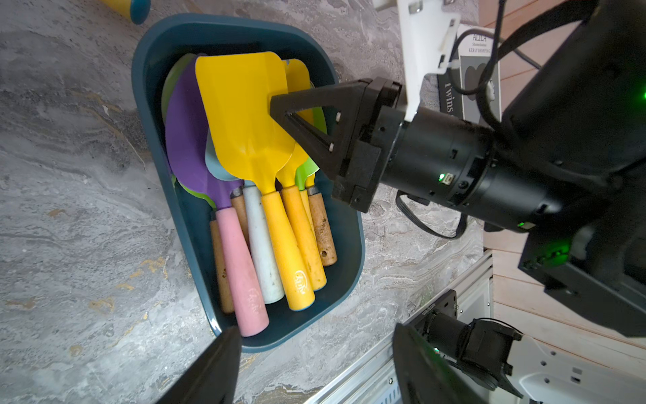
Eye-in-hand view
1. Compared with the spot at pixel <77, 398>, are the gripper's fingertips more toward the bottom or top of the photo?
top
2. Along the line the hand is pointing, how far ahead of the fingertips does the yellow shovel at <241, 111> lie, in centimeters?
11.8 centimeters
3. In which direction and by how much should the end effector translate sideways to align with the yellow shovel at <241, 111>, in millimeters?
left: 56 millimeters
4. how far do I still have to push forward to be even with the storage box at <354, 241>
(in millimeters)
148 millimeters
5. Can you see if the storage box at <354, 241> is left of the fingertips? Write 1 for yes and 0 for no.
0
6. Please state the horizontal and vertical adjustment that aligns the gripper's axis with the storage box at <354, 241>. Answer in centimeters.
right: 4.2 centimeters, down: 6.0 centimeters
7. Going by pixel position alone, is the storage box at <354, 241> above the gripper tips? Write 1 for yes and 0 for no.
1
